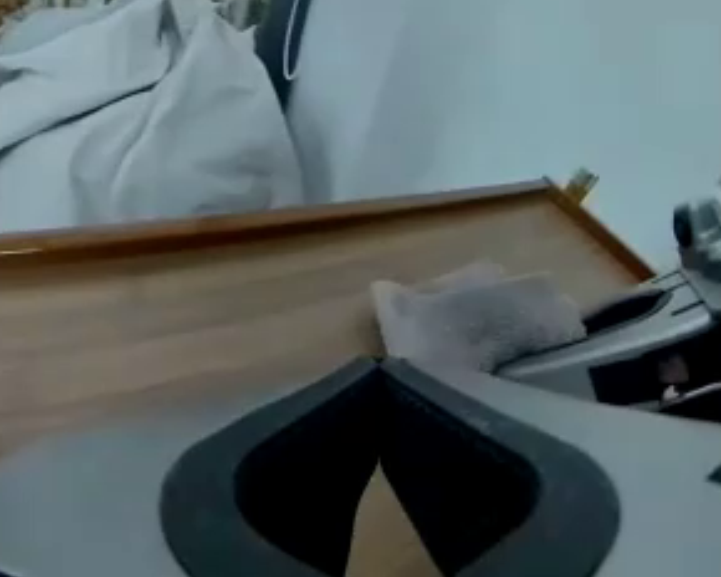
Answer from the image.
**Question:** How far away does the cloth at (473, 309) sit from the point where this was shot (inches)?
**Answer:** The cloth at (473, 309) sits about 7.2 inches away.

**Question:** Any idea how far the cloth at (473, 309) is from the spot at (565, 155) (inches)?
**Answer:** It comes to 10.6 inches.

**Question:** Estimate the distance between the camera and the spot at (312, 227). Report lengths in inches.
**Answer:** Estimated at 8.4 inches.

**Question:** Find the distance between the spot at (220, 150) and the camera. Report lengths in inches.
**Answer:** Somewhere near 12.8 inches.

**Question:** Need the closer of the spot at (578, 369) and the spot at (565, 155) to the camera.
**Answer:** The spot at (578, 369) is closest.

**Question:** Find the depth of the spot at (68, 386). Report lengths in inches.
**Answer:** The camera is 5.0 inches from the spot at (68, 386).

**Question:** Tell me the distance between the spot at (578, 369) and the spot at (321, 80). Report lengths in inches.
**Answer:** Close to 18.7 inches.

